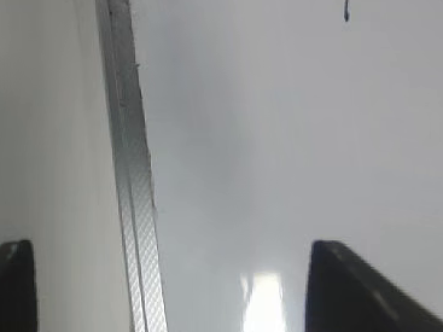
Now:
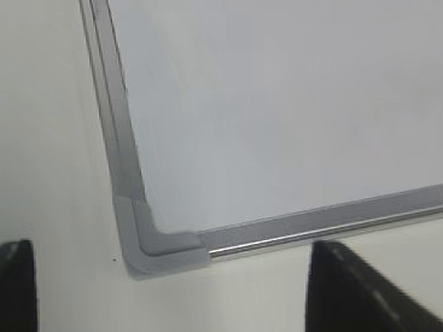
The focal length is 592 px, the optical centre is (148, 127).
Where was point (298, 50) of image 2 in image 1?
[372, 176]
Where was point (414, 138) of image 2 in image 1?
out of view
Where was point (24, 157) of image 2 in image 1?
hidden
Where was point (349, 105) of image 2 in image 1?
[422, 258]
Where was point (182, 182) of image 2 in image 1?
out of view
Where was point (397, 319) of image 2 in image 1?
on the gripper
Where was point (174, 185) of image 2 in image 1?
out of view
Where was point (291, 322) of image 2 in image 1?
out of view
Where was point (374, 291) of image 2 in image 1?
on the gripper
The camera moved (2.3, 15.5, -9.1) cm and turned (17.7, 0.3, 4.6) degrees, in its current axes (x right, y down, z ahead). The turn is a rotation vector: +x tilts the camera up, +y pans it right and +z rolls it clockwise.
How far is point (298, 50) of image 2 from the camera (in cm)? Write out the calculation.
Same point in image 1: (372, 176)
Lens distortion: small
Without the rotation = (372, 176) rotated by (-17.7, -0.3, -4.6) degrees = (396, 351)
Shift in y = 351 - 50 = 301 px
Pixels from centre = 351 - 127 = 224 px
Depth = (focal length · move down - pixels from centre · move ahead) / shift = (592 · 15.5 - 224 · (-9.1)) / 301 = (9176 - (-2038.4)) / 301 = 11214.4 / 301 = 37.3 cm
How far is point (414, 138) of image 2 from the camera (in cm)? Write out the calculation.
Same point in image 1: out of view, so can't triangulate
Estimated depth ≈ 34.9 cm
